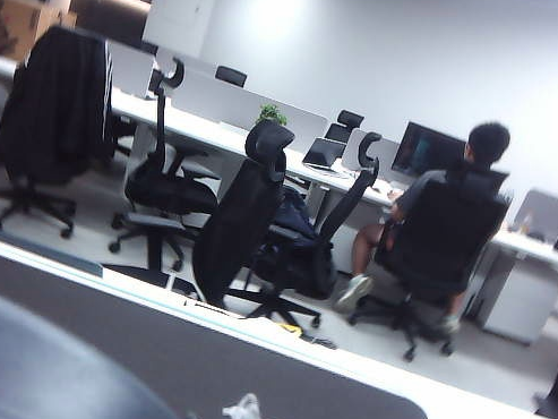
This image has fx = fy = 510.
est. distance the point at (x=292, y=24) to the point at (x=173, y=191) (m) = 2.84
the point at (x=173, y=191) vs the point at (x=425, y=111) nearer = point at (x=173, y=191)
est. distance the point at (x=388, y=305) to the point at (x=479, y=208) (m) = 0.93
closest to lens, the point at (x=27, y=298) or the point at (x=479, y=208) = point at (x=27, y=298)
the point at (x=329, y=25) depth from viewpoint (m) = 5.02
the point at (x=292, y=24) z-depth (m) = 5.15
